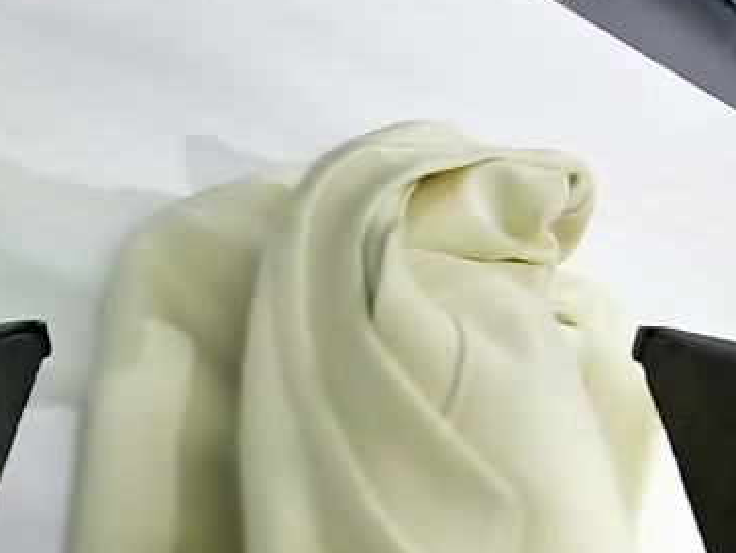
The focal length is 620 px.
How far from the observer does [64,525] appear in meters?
0.12

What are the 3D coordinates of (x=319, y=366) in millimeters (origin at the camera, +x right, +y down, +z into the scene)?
(-10, 18, 124)

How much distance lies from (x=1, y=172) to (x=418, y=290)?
125mm

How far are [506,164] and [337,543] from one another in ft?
0.34

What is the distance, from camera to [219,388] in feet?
0.51

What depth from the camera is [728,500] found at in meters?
0.08

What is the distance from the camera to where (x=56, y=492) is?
0.388ft

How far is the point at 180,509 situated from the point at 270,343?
0.04 meters

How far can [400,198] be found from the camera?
0.13m

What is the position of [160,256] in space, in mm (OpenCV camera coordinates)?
(-59, -6, 174)

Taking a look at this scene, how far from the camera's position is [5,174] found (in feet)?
0.56

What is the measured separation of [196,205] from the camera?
0.20 metres

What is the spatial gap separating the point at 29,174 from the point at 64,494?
3.84 inches

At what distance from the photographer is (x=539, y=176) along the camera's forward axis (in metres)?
0.17

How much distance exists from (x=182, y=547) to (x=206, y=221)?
10.0 centimetres

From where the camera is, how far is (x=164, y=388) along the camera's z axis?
147 mm

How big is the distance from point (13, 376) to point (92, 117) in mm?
141

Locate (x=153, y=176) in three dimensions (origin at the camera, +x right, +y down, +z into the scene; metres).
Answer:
(-0.069, -0.032, 0.200)
